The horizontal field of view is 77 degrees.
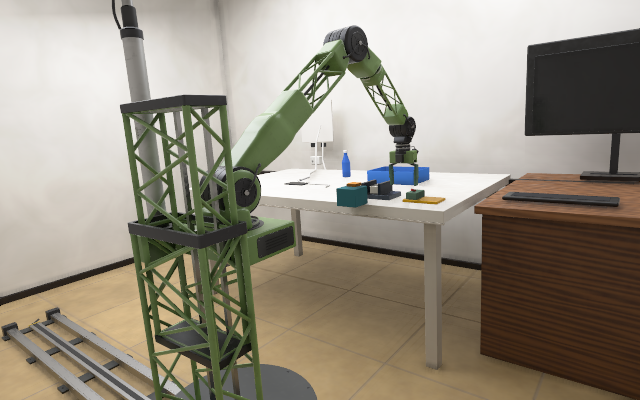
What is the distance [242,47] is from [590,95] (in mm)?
3039

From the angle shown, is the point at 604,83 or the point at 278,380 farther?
the point at 604,83

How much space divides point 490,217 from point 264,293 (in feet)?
5.213

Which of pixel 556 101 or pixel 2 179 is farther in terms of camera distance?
pixel 2 179

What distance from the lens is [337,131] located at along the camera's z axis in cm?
348.1

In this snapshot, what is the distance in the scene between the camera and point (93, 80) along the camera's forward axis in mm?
3213

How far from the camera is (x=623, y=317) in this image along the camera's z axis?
1.512 m

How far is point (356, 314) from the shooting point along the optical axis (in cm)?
235.4

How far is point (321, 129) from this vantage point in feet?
11.185

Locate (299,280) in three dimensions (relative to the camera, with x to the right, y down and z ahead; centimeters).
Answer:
(-14.8, 58.3, 291.9)

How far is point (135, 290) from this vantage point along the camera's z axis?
2.927 m

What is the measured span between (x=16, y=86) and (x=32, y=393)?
2116 millimetres

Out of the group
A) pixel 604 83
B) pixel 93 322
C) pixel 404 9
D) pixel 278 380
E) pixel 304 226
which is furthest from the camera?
pixel 304 226

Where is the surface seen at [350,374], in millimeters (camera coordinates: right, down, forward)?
(136, 779, 1801)

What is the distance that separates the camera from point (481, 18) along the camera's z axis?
2622 millimetres

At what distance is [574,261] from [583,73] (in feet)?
3.627

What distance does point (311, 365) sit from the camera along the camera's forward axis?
1.886 m

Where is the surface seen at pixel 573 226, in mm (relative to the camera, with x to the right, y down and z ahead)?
(978, 102, 1557)

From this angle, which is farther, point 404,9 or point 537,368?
point 404,9

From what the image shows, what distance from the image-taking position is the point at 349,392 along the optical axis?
66.21 inches

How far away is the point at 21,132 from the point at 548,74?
11.261 ft

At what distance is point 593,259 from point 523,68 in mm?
1463

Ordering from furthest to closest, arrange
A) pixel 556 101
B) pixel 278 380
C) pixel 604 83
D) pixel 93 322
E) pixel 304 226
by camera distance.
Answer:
pixel 304 226, pixel 93 322, pixel 556 101, pixel 604 83, pixel 278 380
